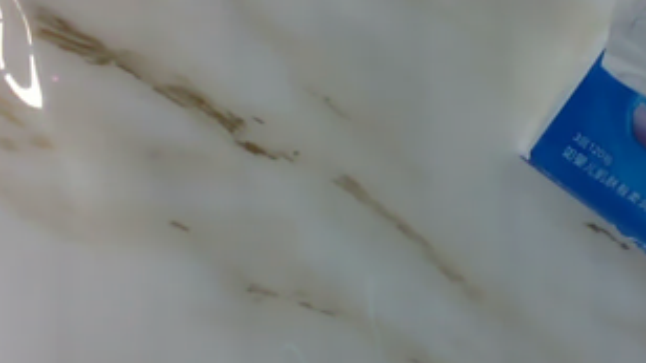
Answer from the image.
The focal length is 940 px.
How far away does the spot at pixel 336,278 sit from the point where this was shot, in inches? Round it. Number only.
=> 17
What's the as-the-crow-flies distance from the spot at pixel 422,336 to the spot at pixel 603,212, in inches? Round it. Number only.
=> 4
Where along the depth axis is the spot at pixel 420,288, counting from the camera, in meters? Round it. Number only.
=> 0.42
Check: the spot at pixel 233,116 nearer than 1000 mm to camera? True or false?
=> true
